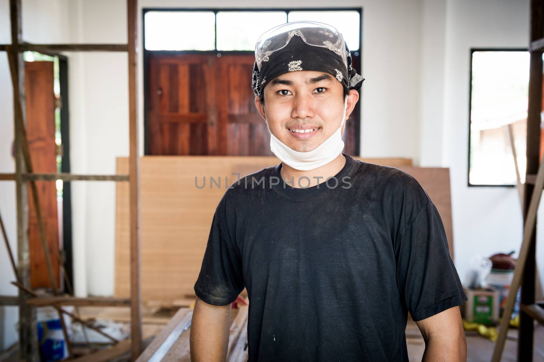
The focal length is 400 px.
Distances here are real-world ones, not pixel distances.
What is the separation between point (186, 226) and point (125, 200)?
0.68 metres

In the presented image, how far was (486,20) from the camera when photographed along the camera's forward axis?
3.89m

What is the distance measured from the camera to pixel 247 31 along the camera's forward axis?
401 centimetres

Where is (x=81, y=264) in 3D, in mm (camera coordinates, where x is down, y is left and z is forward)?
(847, 1933, 4012)

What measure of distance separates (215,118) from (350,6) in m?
1.75

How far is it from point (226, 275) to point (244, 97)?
3.07 meters

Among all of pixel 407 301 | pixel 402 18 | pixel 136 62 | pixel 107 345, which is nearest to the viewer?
pixel 407 301

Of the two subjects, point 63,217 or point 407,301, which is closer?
point 407,301

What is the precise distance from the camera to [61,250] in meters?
4.03

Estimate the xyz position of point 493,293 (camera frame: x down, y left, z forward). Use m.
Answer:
(0.99, -1.96, 3.50)

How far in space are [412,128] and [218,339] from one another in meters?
3.34

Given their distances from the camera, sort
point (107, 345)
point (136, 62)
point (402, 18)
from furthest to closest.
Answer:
1. point (402, 18)
2. point (107, 345)
3. point (136, 62)

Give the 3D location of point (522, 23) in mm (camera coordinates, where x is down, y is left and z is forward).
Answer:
(-1548, -2467, 3904)

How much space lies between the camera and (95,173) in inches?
159

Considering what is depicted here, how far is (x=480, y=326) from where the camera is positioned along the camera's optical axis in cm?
344

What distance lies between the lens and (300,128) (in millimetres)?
1132

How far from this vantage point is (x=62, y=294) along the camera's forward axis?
3.97 m

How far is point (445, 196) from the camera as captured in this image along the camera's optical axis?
12.0 feet

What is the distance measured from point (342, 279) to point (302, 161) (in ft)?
1.16

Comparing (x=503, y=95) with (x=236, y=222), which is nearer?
(x=236, y=222)

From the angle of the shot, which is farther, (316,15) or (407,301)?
(316,15)

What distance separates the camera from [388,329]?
105 cm

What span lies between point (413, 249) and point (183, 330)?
1.08 meters
